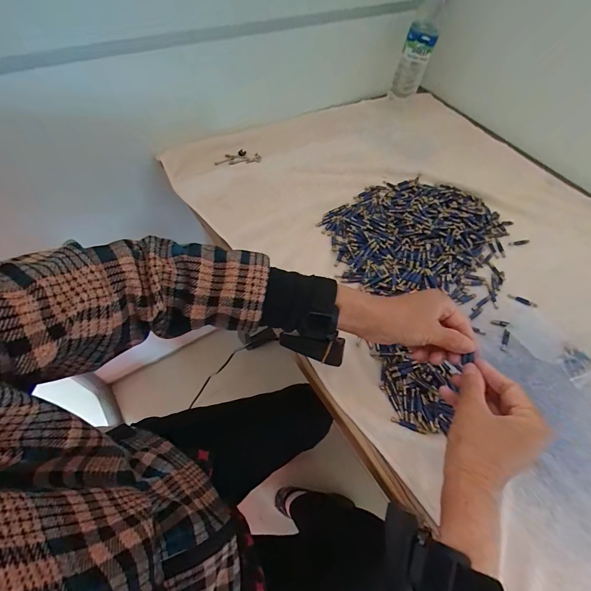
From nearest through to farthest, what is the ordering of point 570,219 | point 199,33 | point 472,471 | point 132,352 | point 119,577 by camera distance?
point 119,577, point 472,471, point 199,33, point 570,219, point 132,352

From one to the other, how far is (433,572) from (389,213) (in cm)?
45.6

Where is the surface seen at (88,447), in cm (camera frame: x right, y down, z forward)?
(-16.3, 12.0, 25.2)

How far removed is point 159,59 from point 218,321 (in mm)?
431

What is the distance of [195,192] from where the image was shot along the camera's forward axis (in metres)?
0.549

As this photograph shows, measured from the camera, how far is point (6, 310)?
196mm

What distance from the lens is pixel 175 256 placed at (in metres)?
0.287

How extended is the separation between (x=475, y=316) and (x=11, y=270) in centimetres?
51.0

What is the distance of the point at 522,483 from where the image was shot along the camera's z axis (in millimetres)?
341

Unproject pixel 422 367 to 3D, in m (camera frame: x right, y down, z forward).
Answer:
(0.158, 0.089, 0.397)

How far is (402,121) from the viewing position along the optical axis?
68.9cm

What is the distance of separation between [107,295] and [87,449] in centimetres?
12.2

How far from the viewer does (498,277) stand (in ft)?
1.626

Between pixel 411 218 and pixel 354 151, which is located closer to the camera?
pixel 411 218

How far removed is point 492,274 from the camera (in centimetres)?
49.8

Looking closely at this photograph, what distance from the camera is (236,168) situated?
0.585m

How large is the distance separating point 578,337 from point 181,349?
1081 millimetres

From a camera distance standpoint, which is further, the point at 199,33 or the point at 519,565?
the point at 199,33

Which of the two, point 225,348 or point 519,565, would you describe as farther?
point 225,348

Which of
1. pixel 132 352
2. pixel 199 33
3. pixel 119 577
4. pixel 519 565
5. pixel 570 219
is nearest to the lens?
pixel 119 577

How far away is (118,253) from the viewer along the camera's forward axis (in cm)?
27.1

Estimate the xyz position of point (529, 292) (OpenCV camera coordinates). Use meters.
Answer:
(0.354, -0.004, 0.486)

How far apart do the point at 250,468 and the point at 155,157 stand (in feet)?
1.908
